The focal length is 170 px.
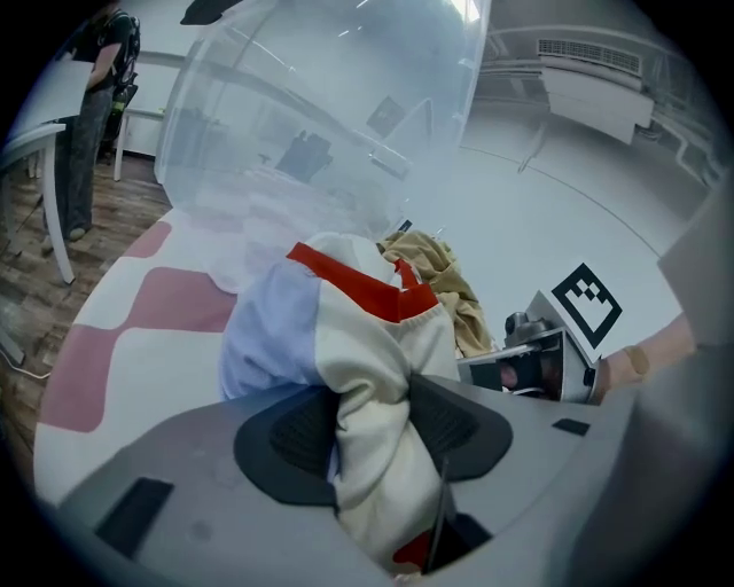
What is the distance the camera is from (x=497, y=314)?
133.1cm

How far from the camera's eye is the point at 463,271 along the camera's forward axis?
162.8 cm

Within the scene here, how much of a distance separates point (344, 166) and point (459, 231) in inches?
62.27

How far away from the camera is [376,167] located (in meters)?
0.543

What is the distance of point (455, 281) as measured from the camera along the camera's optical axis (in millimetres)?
353

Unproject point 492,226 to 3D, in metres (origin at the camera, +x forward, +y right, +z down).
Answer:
(1.444, 1.188, -0.658)

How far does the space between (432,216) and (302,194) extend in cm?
192.1

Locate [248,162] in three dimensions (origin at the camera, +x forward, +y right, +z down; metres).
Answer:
(0.349, -0.336, -0.360)

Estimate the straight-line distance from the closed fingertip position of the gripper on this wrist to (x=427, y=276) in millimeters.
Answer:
268

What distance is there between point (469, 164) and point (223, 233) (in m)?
2.520

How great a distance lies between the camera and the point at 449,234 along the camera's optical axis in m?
1.806

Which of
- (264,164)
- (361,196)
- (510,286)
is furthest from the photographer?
(510,286)

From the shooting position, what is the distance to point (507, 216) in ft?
4.375

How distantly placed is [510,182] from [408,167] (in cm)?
163.9

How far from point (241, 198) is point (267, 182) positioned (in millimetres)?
181

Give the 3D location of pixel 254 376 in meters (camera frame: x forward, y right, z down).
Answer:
(0.071, -0.058, 0.041)

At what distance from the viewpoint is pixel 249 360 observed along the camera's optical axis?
72 millimetres

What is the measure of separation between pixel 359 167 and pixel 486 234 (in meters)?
1.510

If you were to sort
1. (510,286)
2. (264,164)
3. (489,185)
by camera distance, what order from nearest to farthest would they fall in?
(264,164), (510,286), (489,185)

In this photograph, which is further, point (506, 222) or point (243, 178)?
point (506, 222)

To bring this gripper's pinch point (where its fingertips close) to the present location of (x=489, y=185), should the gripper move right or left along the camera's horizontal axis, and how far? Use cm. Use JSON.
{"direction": "right", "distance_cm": 125.8}

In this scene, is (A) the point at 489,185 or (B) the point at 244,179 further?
(A) the point at 489,185

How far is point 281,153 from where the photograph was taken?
1.320 feet

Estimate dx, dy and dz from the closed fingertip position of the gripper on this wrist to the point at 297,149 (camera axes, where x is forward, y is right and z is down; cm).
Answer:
(31.7, -23.7, -50.2)

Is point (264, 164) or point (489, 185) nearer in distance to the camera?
point (264, 164)

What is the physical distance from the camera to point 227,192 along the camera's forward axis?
0.802 feet
